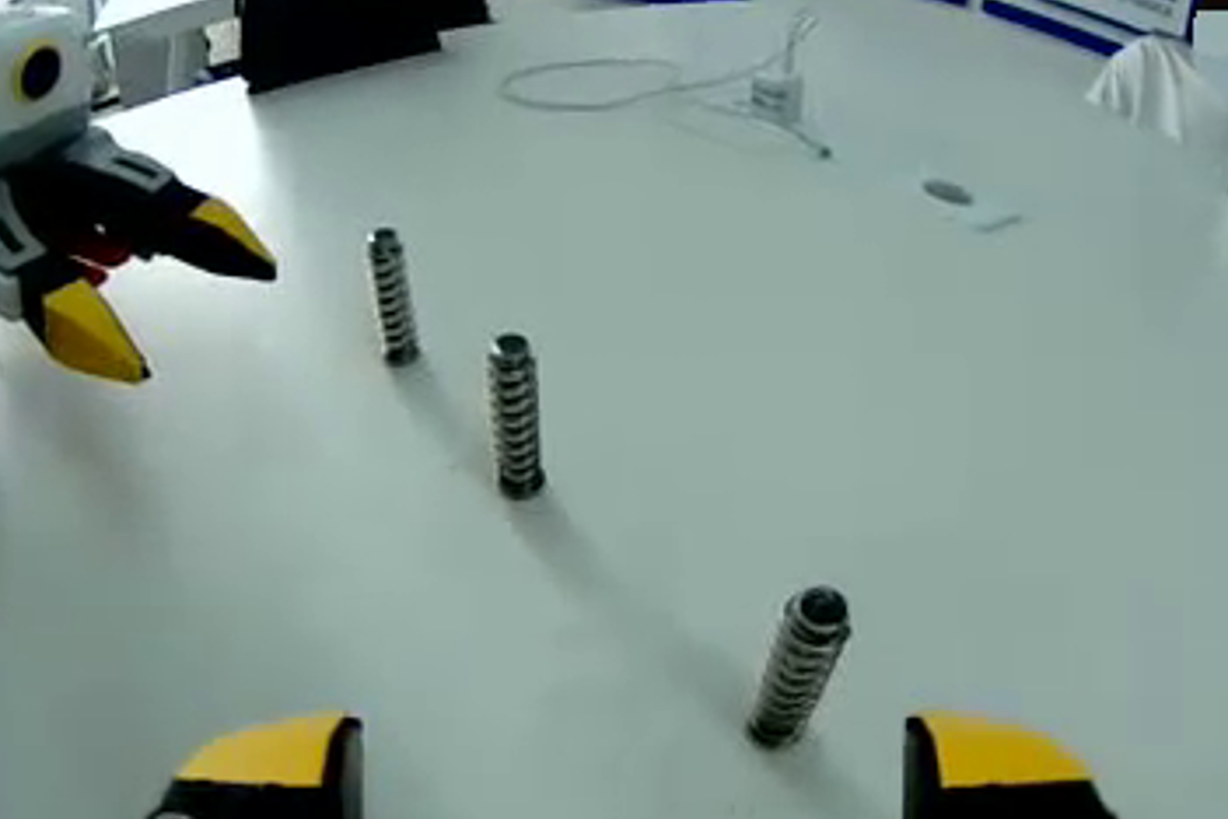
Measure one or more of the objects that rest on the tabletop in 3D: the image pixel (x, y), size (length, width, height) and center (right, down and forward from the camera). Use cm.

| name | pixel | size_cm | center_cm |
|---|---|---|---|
| metal spring bolt | [813, 631] | [1.2, 1.2, 5.8] | [4.1, 6.5, 16.2] |
| metal spring bolt | [512, 376] | [1.3, 1.3, 5.7] | [-3.1, 0.6, 23.1] |

